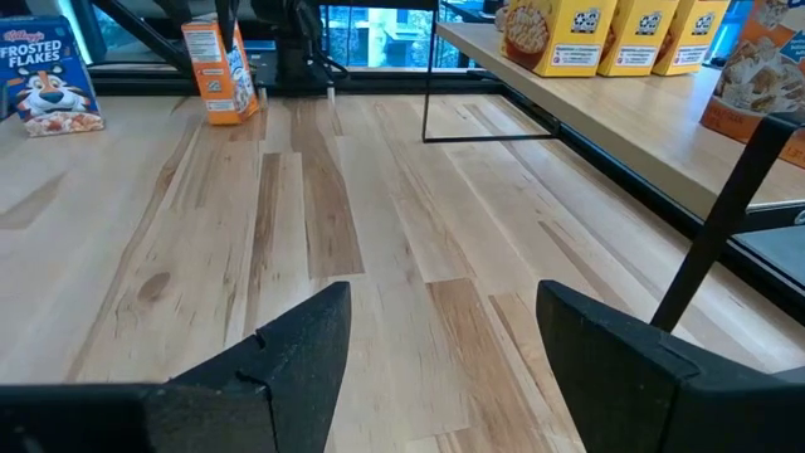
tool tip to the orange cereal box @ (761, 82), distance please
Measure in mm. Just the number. 199
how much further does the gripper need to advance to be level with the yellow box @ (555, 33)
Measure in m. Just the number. 0.202
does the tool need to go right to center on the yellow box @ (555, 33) yes
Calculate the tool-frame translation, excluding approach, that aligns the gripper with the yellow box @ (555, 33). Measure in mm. right 86, up 81
